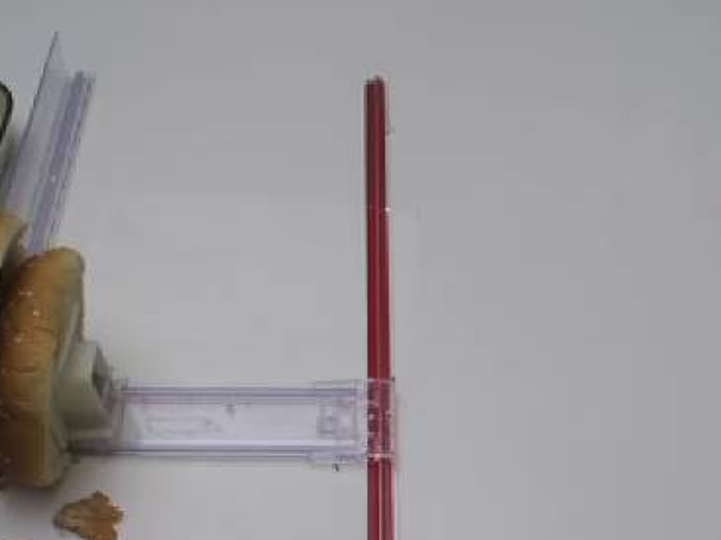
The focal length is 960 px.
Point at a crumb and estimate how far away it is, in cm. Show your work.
Location: (93, 517)
Opposite edges: (71, 503), (117, 537)
Size in pixels = √((117 − 71)² + (537 − 503)²) = 57 px
True size ≈ 2.4 cm
Distance from the camera = focal length × true size / size in pixels = 960 × 2.4 / 57 = 40.4 cm
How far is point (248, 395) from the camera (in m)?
0.41
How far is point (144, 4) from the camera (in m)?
0.58
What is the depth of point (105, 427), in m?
0.39
